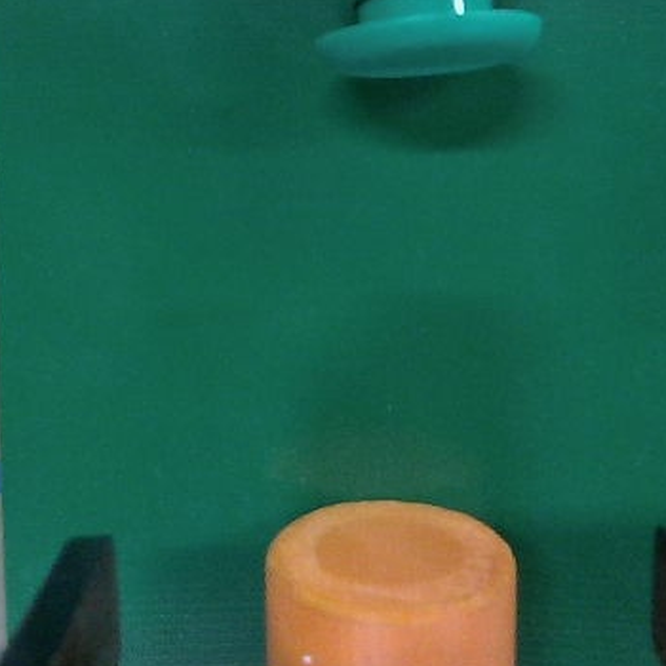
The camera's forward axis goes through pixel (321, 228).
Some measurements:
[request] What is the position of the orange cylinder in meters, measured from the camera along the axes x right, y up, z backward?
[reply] (0.012, -0.059, -0.143)
